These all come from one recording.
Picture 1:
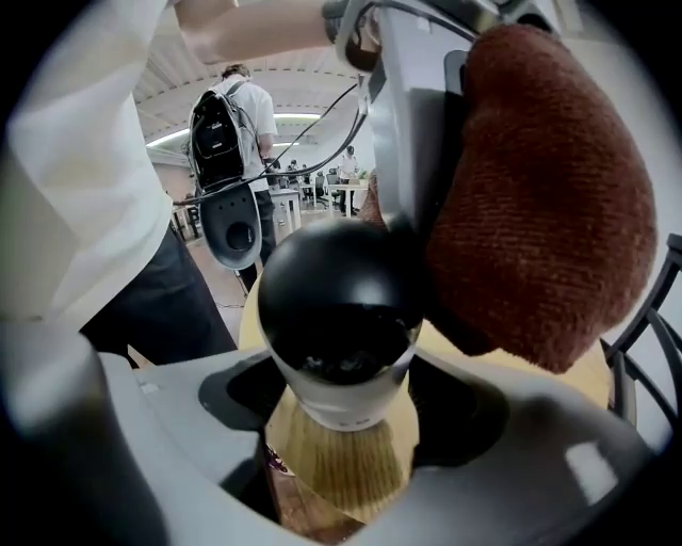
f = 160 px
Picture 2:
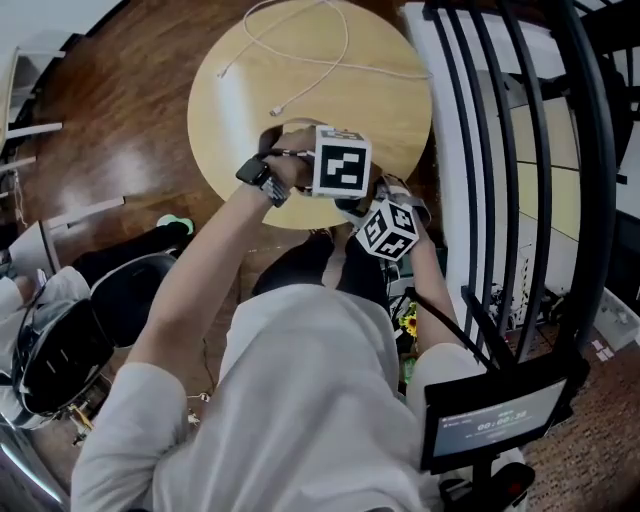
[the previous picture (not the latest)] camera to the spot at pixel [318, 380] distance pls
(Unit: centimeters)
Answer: 4.1
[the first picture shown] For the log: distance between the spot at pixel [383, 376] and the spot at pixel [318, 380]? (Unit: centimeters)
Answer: 2.0
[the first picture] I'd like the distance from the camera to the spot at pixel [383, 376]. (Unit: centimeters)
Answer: 4.3
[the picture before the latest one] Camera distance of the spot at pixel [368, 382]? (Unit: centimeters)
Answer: 4.2
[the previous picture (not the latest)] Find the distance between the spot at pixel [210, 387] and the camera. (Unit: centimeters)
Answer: 3.0
